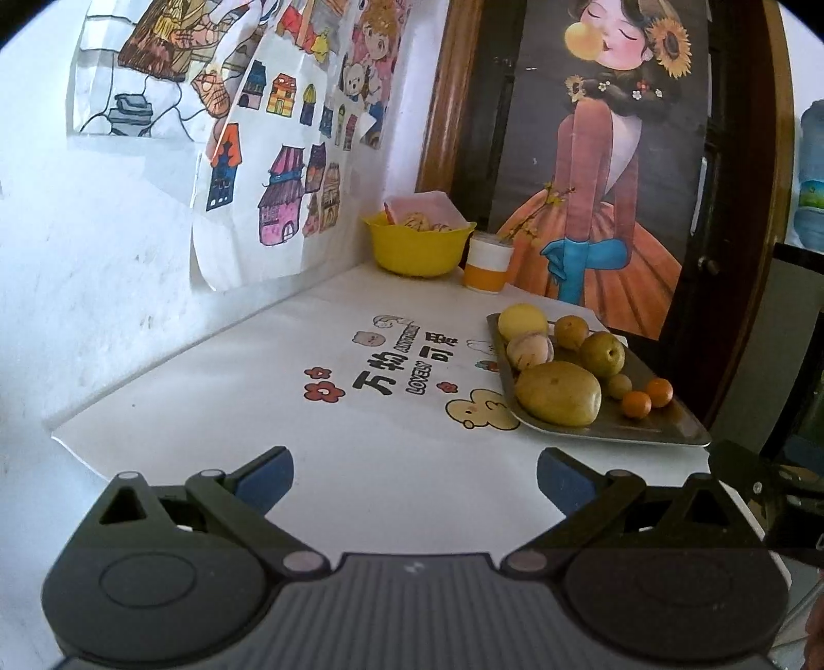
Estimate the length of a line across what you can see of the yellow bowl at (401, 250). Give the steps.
Real size ≈ 16.4 cm
Opposite edges: (372, 241), (462, 252)
Size in pixels = sqrt((462 - 372)^2 + (252 - 241)^2) = 91 px
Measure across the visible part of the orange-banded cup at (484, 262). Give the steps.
Real size ≈ 7.6 cm
Opposite edges: (467, 259), (507, 266)
Size in pixels = sqrt((507 - 467)^2 + (266 - 259)^2) = 41 px
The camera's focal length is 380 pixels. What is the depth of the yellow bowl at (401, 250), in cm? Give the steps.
Depth = focal length * real size / size in pixels = 380 * 16.4 / 91 = 68.5 cm
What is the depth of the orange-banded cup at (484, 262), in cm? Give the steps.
Depth = focal length * real size / size in pixels = 380 * 7.6 / 41 = 70.4 cm
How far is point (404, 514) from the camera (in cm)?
18.4
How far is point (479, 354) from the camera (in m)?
0.409
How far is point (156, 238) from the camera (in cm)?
22.8
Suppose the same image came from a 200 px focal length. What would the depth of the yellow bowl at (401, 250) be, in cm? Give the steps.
Depth = focal length * real size / size in pixels = 200 * 16.4 / 91 = 36.0 cm
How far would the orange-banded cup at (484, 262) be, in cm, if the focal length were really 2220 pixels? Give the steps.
Depth = focal length * real size / size in pixels = 2220 * 7.6 / 41 = 411.5 cm
